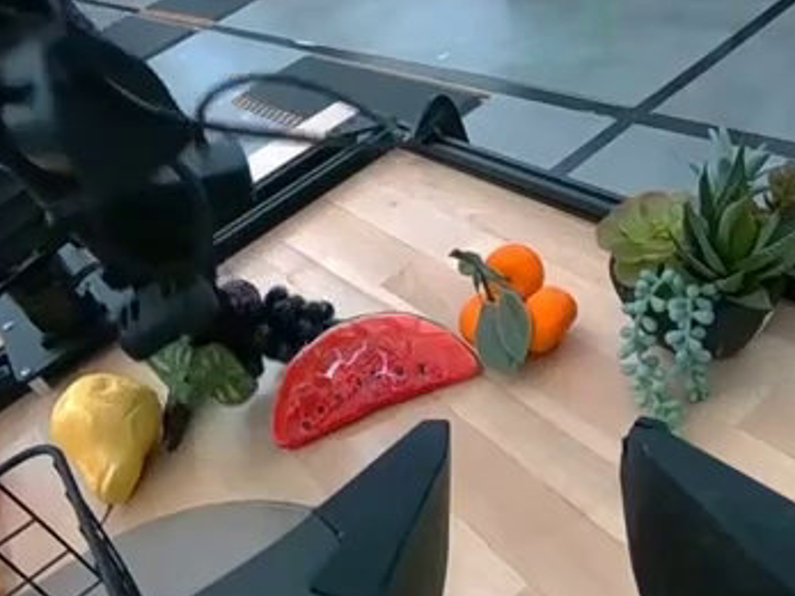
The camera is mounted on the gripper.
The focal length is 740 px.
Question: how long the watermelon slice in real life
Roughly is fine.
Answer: My estimate is 13 centimetres.

